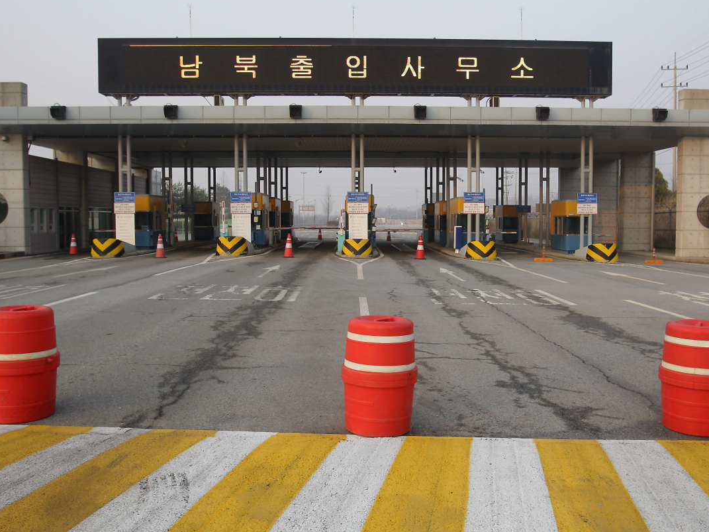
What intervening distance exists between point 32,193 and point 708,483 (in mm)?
31528

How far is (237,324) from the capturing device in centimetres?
1005

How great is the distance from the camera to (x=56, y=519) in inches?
138

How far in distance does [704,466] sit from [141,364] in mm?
5896

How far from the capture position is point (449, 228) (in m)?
35.7

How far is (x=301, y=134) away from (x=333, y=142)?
337 centimetres

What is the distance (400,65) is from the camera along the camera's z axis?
28.0 meters

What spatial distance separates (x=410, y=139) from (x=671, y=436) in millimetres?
27274

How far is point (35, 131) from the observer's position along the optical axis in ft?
89.8

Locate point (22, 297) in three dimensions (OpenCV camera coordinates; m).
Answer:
(-6.93, 0.66, 12.70)

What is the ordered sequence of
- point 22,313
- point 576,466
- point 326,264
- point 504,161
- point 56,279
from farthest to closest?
point 504,161 > point 326,264 > point 56,279 > point 22,313 > point 576,466

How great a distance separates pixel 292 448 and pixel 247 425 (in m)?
0.77

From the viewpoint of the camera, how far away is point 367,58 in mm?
27929

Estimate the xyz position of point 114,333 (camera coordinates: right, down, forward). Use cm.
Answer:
(-360, 101, 913)

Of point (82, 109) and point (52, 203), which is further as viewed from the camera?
point (52, 203)

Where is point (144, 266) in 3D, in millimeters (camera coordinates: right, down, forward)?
(-7274, 22, 21076)

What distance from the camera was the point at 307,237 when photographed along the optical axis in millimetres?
67699

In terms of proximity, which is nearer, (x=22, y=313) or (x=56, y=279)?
(x=22, y=313)

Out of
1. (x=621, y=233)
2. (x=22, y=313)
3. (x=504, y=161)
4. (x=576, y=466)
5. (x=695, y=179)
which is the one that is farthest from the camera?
(x=504, y=161)

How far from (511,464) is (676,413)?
1744 millimetres

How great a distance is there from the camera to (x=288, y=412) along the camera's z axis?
562 cm

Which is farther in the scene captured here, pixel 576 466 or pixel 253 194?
pixel 253 194

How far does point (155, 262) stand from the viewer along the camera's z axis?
75.8 feet
